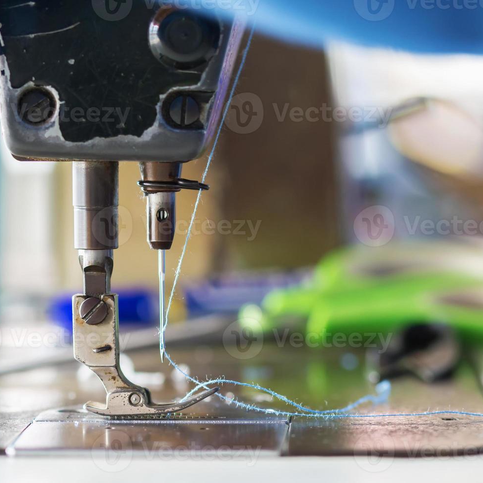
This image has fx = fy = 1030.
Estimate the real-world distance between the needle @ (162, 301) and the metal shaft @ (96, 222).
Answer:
26 millimetres.
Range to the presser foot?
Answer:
224 millimetres.
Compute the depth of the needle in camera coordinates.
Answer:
234 millimetres.
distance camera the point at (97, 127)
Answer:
215 millimetres.
